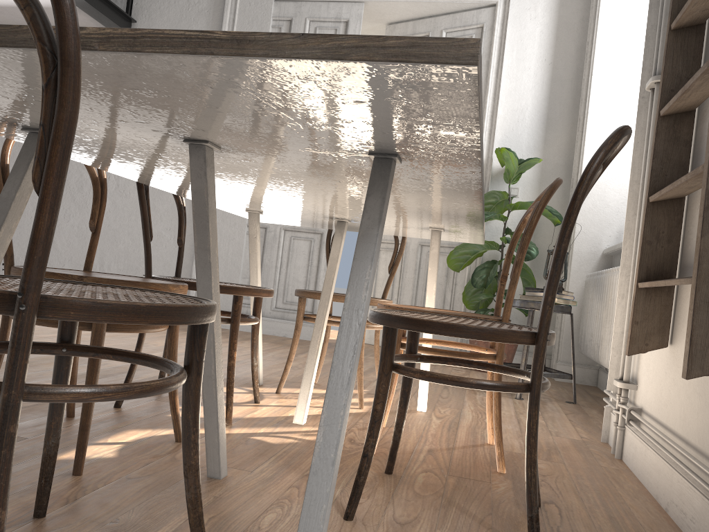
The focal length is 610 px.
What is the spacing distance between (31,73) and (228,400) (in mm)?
1345

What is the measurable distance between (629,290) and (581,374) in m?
2.13

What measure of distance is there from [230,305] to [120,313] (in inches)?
176

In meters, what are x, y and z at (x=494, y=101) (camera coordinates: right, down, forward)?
(1.09, -1.32, 4.77)

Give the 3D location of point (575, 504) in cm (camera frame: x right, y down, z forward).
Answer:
(58, 61, 160)

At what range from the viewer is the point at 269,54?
2.29ft

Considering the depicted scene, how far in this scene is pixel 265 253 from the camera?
5.15 metres

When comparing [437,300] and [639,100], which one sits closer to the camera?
[639,100]

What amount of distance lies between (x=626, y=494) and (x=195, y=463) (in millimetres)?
1320

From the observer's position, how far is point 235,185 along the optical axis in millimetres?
1805

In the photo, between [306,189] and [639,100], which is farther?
[639,100]

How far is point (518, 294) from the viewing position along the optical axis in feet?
15.4

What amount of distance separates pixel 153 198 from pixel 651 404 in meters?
4.49

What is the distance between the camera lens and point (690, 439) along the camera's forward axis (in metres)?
1.57

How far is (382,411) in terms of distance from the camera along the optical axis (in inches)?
53.1

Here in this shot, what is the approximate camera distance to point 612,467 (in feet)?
6.69

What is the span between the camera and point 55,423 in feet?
3.66

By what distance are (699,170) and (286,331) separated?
3.94 meters

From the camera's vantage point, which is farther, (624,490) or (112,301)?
(624,490)

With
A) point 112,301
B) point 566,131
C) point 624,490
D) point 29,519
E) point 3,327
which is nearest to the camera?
point 112,301

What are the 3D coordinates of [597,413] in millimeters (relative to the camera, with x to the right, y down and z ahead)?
(1225, 714, 3090)

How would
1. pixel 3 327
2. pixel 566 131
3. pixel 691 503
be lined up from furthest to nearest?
pixel 566 131
pixel 3 327
pixel 691 503

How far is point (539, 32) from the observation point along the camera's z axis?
15.5 ft
